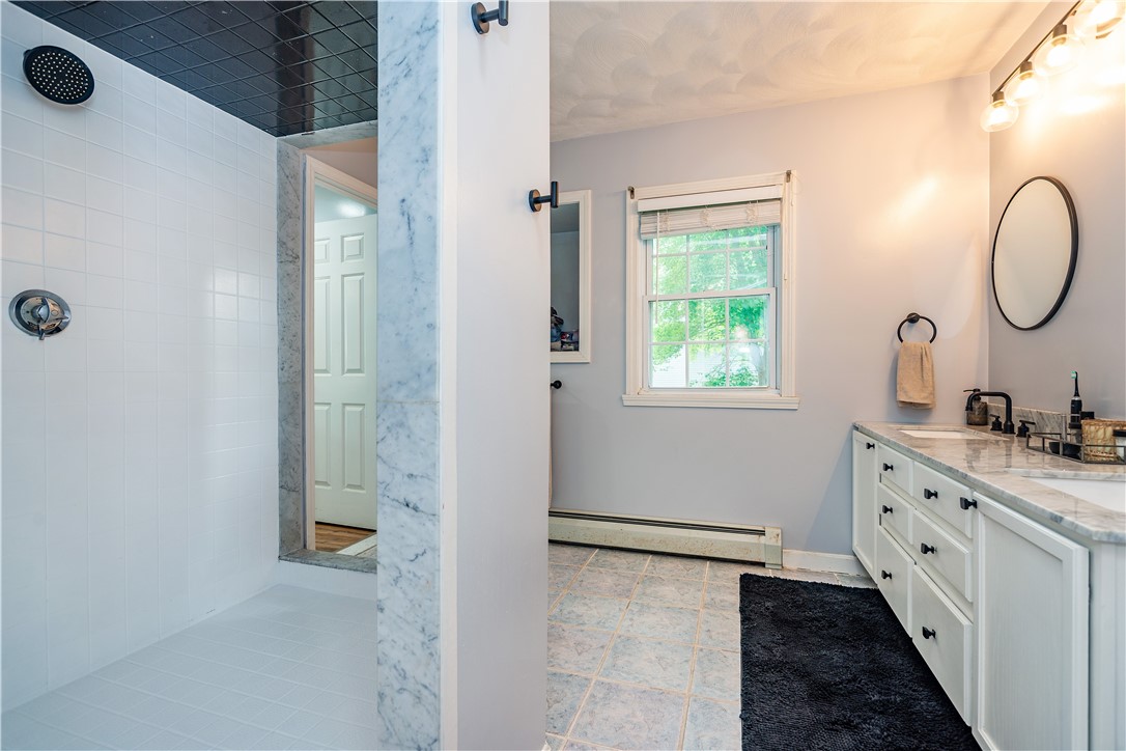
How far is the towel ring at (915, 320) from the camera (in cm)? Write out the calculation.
Edge pixels: (896, 330), (937, 330)
Physical size ~ 20.1 cm
Apparent size = 937 - 896 = 41 px
Focal length ~ 500 px
Distance = focal length * physical size / apparent size = 500 * 20.1 / 41 = 245.1 cm
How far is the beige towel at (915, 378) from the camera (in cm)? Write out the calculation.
Edge pixels: (915, 341), (915, 406)
Physical size ~ 31.1 cm
Apparent size = 406 - 341 = 65 px
Distance = focal length * physical size / apparent size = 500 * 31.1 / 65 = 239.2 cm
